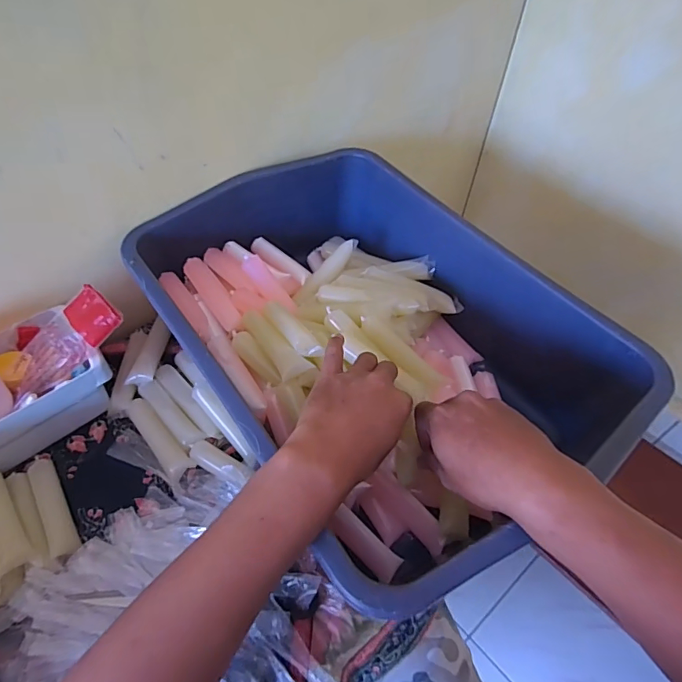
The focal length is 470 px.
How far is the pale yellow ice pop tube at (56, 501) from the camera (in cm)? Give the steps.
Opposite edges: (39, 456), (67, 554)
Actual size ≈ 10.4 cm
Size in pixels = √((67 − 39)² + (554 − 456)²) = 102 px
Distance = focal length × actual size ÷ size in pixels = 470 × 10.4 ÷ 102 = 47.9 cm
